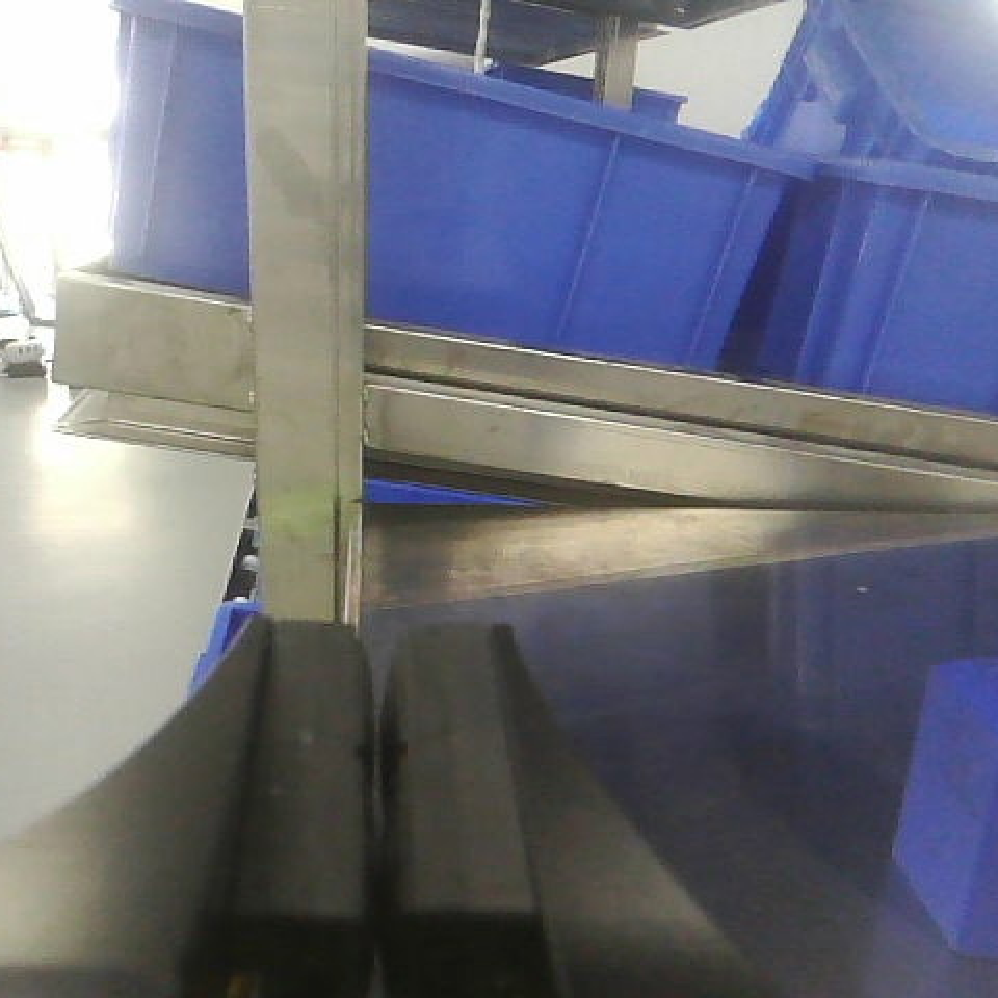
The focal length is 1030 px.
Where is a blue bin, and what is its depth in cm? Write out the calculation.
Pixel: (907, 285)
Endpoints: (890, 395), (926, 167)
Size in pixels = √((926 - 890)² + (395 - 167)²) = 231 px
Real size ≈ 14.5 cm
Distance = focal length × real size / size in pixels = 1030 × 14.5 / 231 = 64.7 cm
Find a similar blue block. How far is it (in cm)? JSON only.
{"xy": [967, 836], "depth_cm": 28.0}
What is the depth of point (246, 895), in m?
0.074
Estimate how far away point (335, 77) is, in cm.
53.3
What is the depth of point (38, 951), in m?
0.059
